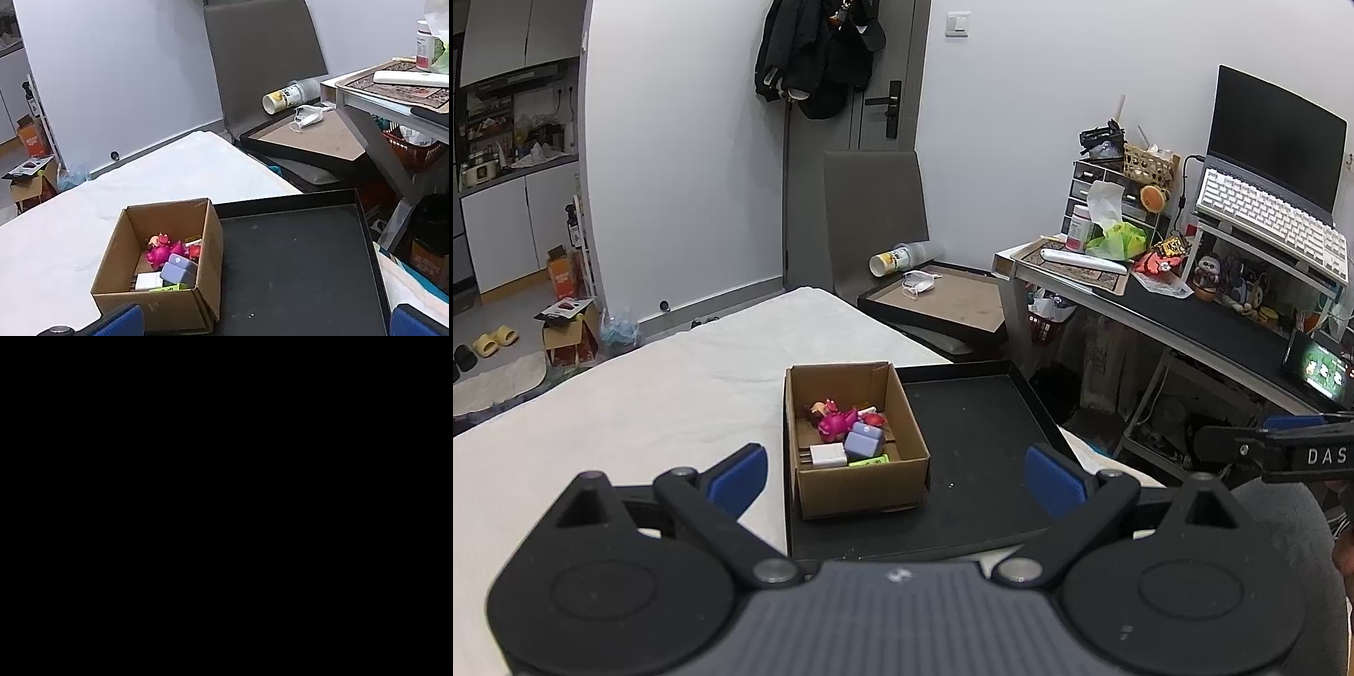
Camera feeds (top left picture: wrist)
lens-to-shallow black tray @ (306, 286) distance	0.549 m
object width the open cardboard box @ (157, 302)	0.176 m
the open cardboard box @ (157, 302) camera range	0.460 m
the open cardboard box @ (157, 302) distance from the lilac block @ (179, 272)	0.087 m
